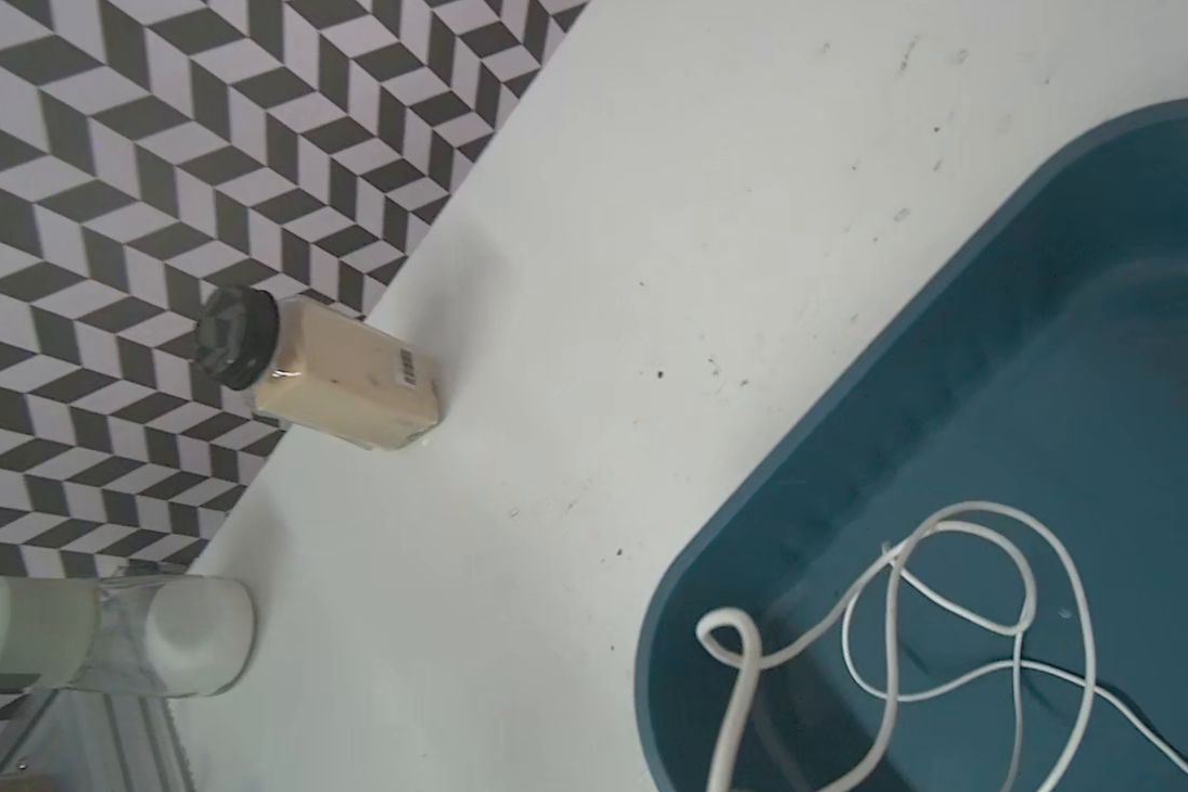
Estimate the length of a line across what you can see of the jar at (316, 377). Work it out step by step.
Actual size: about 5.5 cm
Edge pixels: (302, 425), (336, 313)
Apparent size = sqrt((336 - 302)^2 + (425 - 313)^2) = 117 px
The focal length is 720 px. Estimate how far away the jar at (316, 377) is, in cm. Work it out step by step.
Depth = focal length * actual size / apparent size = 720 * 5.5 / 117 = 33.8 cm
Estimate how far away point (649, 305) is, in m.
0.352
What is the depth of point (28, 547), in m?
0.459
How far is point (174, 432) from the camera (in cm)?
47.3
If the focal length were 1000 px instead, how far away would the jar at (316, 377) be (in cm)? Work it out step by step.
Depth = focal length * actual size / apparent size = 1000 * 5.5 / 117 = 47.0 cm
